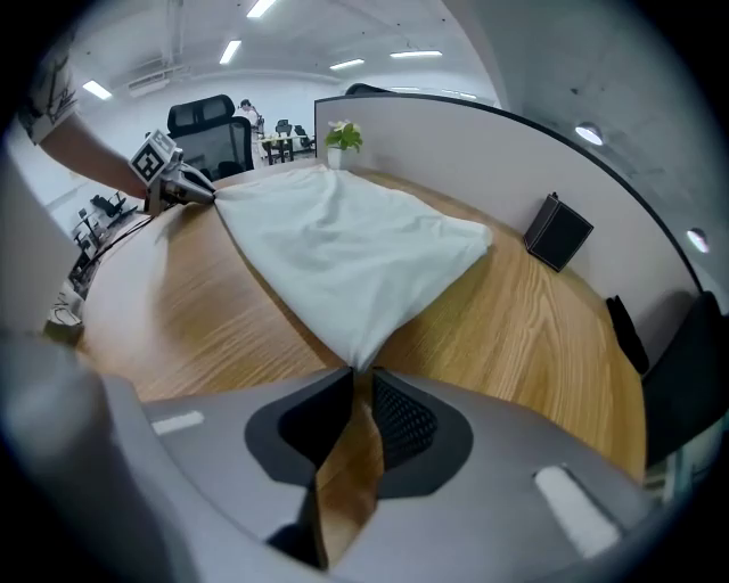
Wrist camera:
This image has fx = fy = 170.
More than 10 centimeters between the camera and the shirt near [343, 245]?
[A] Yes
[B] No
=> A
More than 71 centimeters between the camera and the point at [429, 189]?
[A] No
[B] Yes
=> A
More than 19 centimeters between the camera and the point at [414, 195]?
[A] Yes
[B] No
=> A
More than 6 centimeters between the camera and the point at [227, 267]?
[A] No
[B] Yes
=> B
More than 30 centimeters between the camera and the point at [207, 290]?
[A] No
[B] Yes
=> A
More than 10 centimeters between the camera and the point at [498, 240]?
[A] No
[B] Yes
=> B
